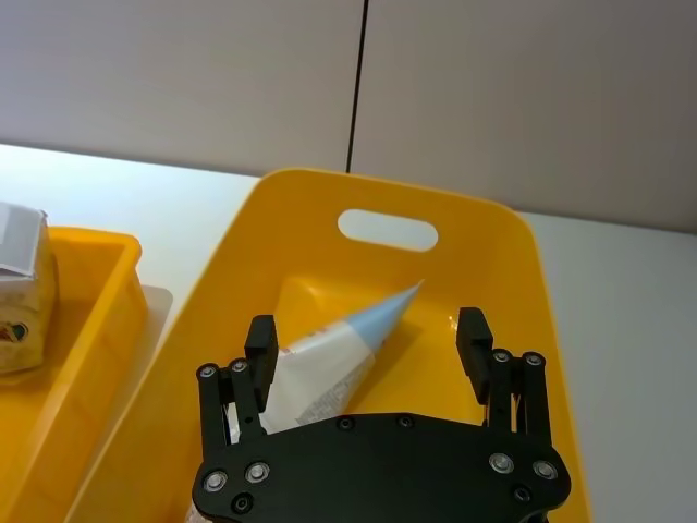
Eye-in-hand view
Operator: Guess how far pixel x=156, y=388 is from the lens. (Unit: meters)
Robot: approx. 0.204m
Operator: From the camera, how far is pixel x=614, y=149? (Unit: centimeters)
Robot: approx. 42.5cm
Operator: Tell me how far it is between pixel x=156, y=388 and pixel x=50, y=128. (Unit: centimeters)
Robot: approx. 42.7cm
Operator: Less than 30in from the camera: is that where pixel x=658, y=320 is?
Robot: yes
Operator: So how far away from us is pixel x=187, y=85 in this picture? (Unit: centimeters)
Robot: approx. 42.9cm
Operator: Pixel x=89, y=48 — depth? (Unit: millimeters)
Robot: approx. 408mm
